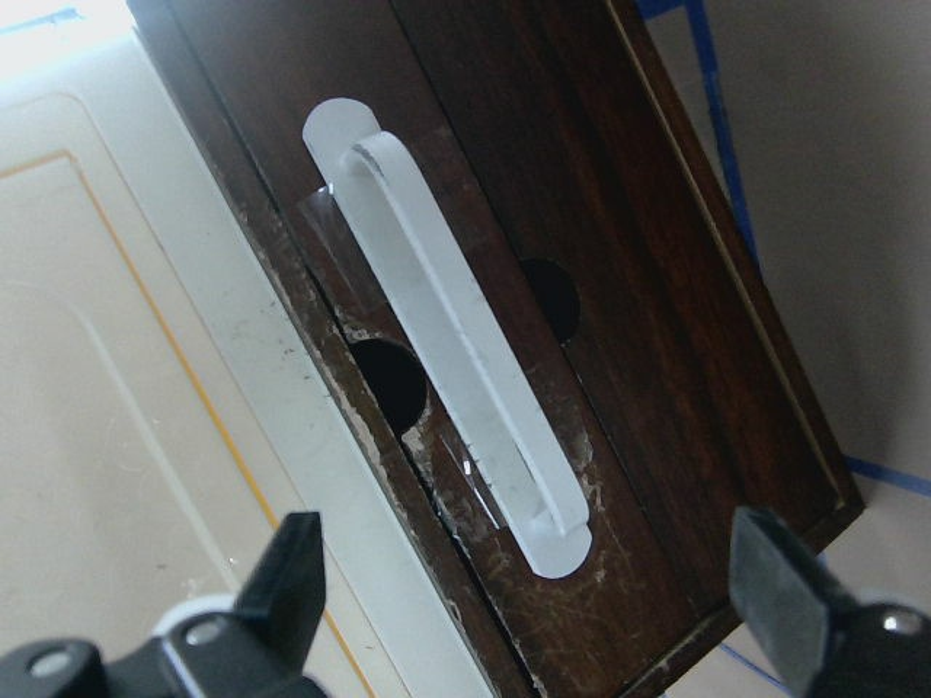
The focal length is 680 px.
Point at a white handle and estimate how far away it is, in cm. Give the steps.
Location: (383, 195)
Edges: (332, 100), (578, 565)
Span in the image = sqrt((578 - 332)^2 + (565 - 100)^2) = 526 px
Real span ≈ 20.6 cm
Depth = focal length * real span / span in the image = 680 * 20.6 / 526 = 26.6 cm
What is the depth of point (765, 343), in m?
0.329
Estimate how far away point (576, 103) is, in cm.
30.0
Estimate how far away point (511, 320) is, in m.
0.280
